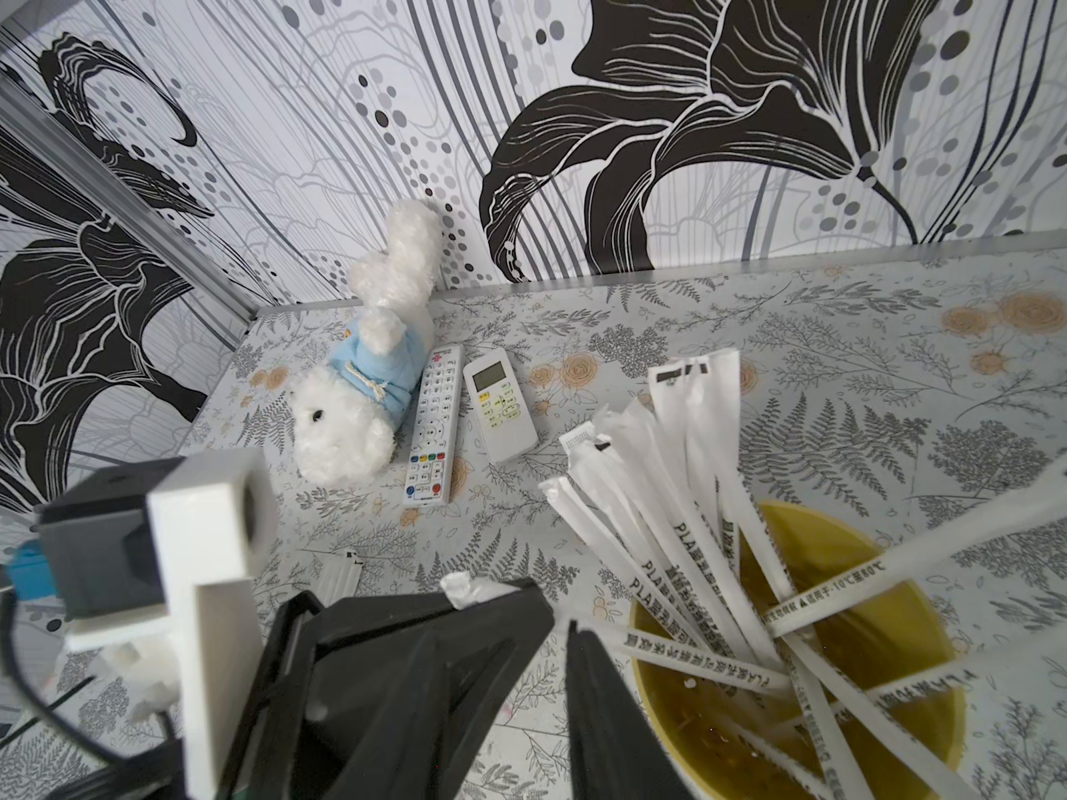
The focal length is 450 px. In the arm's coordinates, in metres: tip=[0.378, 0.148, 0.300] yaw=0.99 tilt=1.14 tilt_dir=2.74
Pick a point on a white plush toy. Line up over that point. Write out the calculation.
White plush toy: at (359, 415)
Spot straight below the gripper: (655, 728)
Error right in the image ≈ -0.234 m
Error up in the image ≈ 0.238 m
Image right, in the arm's axes = (cos(yaw), sin(yaw)) = (cos(0.99), sin(0.99)) = (0.549, 0.836)
Image up, in the arm's axes = (-sin(yaw), cos(yaw)) = (-0.836, 0.549)
Move = error right × image right + error up × image up = -0.234 × (0.549, 0.836) + 0.238 × (-0.836, 0.549) = (-0.327, -0.065) m
Target = tip + move = (0.378, 0.148) + (-0.327, -0.065) = (0.051, 0.083) m
Distance to move = √((-0.327)² + (-0.065)²) = 0.333 m
Already lined up (within 0.02 m)? 0.333 ≥ 0.02, so no
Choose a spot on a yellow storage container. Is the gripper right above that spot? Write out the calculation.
Yellow storage container: at (899, 623)
Spot straight below the gripper: (655, 728)
Error right in the image ≈ 0.118 m
Error up in the image ≈ 0.027 m
Image right, in the arm's axes = (cos(yaw), sin(yaw)) = (cos(0.99), sin(0.99)) = (0.549, 0.836)
Image up, in the arm's axes = (-sin(yaw), cos(yaw)) = (-0.836, 0.549)
Move = error right × image right + error up × image up = 0.118 × (0.549, 0.836) + 0.027 × (-0.836, 0.549) = (0.042, 0.113) m
Target = tip + move = (0.378, 0.148) + (0.042, 0.113) = (0.420, 0.261) m
Distance to move = √(0.042² + 0.113²) = 0.121 m
Lined up (within 0.02 m)? 0.121 ≥ 0.02, so no
